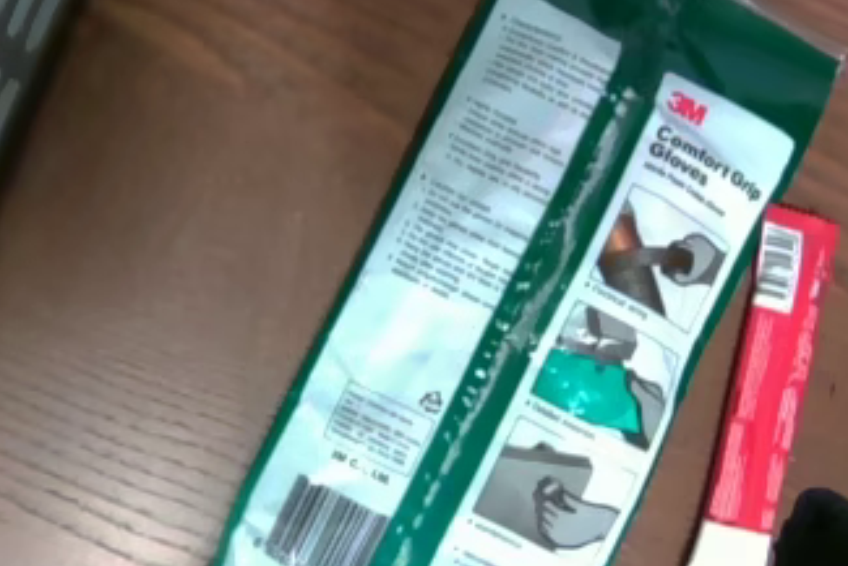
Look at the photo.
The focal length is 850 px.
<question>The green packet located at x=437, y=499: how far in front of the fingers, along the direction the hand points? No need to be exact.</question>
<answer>That'd be 16cm.</answer>
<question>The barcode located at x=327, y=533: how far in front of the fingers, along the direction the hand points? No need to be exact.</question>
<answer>That'd be 15cm.</answer>
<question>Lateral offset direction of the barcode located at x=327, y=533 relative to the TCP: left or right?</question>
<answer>Left, I think.</answer>
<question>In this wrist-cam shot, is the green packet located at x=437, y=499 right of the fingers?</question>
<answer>Yep</answer>
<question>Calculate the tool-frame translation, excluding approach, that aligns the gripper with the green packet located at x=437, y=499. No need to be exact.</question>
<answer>You'd move 2cm to the right and 15cm down.</answer>
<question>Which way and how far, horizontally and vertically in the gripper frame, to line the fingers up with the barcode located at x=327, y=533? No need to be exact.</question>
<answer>You'd move 2cm to the left and 16cm down.</answer>
